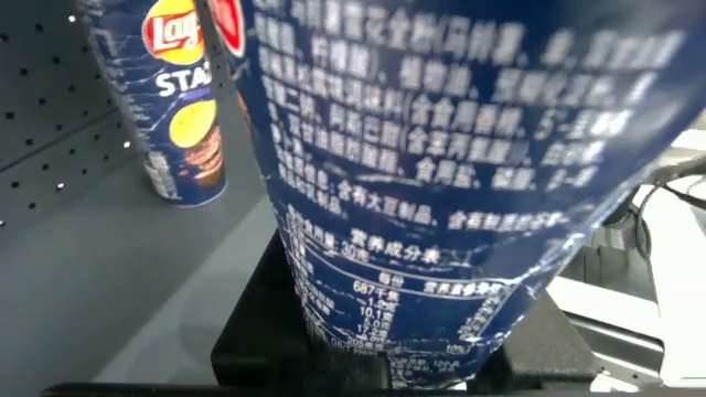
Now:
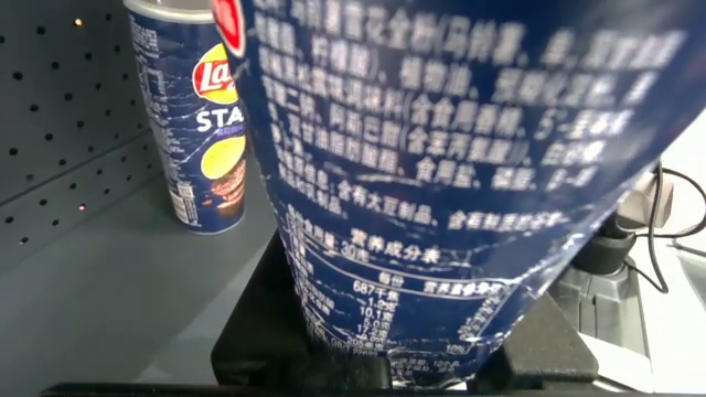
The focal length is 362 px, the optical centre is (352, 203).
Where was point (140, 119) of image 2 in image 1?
[109, 95]
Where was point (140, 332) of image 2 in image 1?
[124, 306]
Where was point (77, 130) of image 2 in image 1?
[40, 107]
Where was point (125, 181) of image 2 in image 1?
[102, 161]
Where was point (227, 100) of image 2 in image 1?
[188, 61]
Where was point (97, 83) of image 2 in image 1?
[54, 57]
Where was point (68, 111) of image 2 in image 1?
[27, 88]
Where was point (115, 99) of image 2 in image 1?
[77, 74]
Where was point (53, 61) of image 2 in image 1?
[3, 33]
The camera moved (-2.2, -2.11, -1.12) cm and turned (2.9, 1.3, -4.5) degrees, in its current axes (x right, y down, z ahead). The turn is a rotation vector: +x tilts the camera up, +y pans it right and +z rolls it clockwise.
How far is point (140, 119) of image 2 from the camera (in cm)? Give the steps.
In image 1: (109, 95)
Lens distortion: small
Without the rotation = (109, 95) rotated by (-2.9, -1.3, 4.5) degrees = (109, 94)
Parallax in x = 109 − 140 = -31 px
Pixels from centre = 109 − 352 = -243 px
Depth = (focal length × move right − pixels from centre × move ahead) ÷ parallax = (362 × (-2.2) − (-243) × (-1.12)) ÷ (-31) = (-796.4 − 272.16) ÷ (-31) = -1068.56 ÷ (-31) = 34.5 cm
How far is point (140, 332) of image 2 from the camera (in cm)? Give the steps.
In image 1: (124, 306)
Lens distortion: small
Without the rotation = (124, 306) rotated by (-2.9, -1.3, 4.5) degrees = (100, 309)
Parallax in x = 100 − 140 = -40 px
Pixels from centre = 100 − 352 = -252 px
Depth = (focal length × move right − pixels from centre × move ahead) ÷ parallax = (362 × (-2.2) − (-252) × (-1.12)) ÷ (-40) = (-796.4 − 282.24) ÷ (-40) = -1078.64 ÷ (-40) = 27.0 cm
